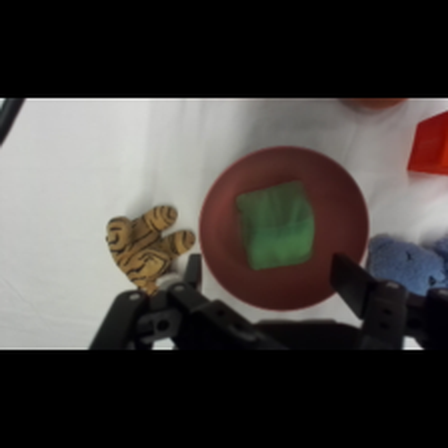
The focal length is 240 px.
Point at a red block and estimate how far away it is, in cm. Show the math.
Pixel: (431, 143)
Edge pixels: (428, 119), (428, 173)
Size in pixels = 173 - 119 = 54 px
Physical size ≈ 6.1 cm
Distance from the camera = focal length × physical size / size in pixels = 240 × 6.1 / 54 = 27.1 cm
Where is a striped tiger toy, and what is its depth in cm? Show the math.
Pixel: (149, 243)
Edge pixels: (121, 268), (177, 212)
Size in pixels = √((177 - 121)² + (268 - 212)²) = 79 px
Physical size ≈ 9.6 cm
Distance from the camera = focal length × physical size / size in pixels = 240 × 9.6 / 79 = 29.2 cm
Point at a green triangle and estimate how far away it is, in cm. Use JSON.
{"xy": [277, 227], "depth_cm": 26.6}
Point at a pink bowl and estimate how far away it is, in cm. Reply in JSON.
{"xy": [225, 205], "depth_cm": 28.6}
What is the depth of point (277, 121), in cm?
29.7
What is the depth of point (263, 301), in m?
0.272
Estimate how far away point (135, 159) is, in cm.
31.3
